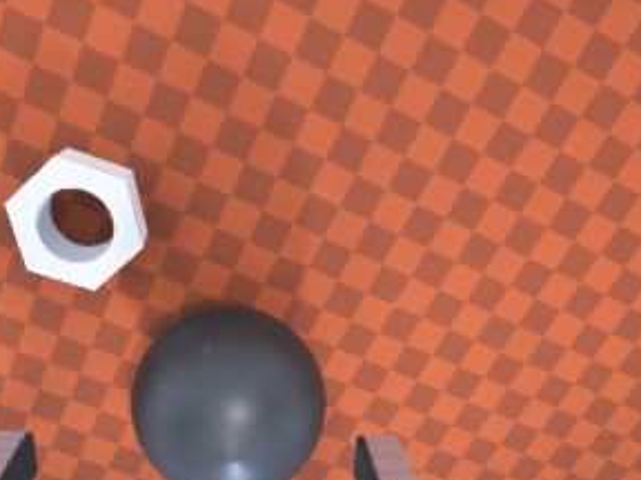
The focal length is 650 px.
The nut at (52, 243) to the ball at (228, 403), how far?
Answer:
approx. 0.084 m
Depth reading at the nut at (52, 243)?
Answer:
approx. 0.210 m
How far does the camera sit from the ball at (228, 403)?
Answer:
approx. 0.182 m
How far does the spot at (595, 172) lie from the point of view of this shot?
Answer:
approx. 0.250 m
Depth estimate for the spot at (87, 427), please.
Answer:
approx. 0.244 m
